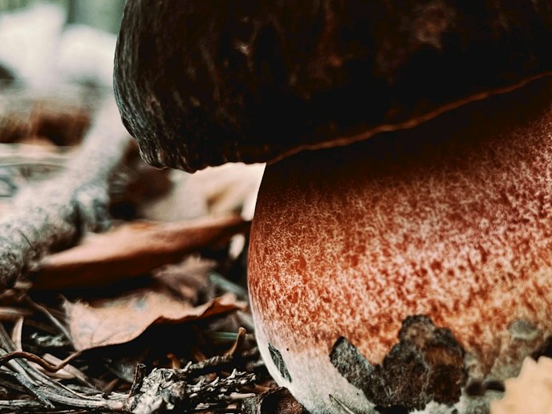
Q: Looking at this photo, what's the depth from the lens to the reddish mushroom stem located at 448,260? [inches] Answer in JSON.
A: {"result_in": 5.7}
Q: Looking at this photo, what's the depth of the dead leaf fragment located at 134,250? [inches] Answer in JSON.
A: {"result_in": 7.9}
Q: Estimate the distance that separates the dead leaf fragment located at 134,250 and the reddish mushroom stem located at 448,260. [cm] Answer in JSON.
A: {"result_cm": 8.1}
